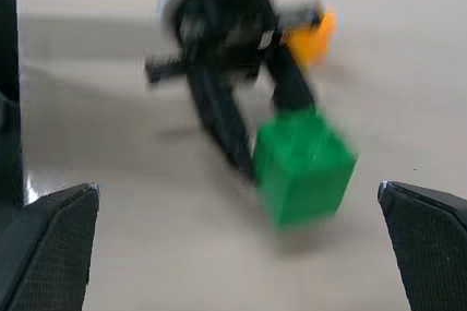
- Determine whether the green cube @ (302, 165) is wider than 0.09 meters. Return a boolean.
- false
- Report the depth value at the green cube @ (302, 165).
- 7.6 inches
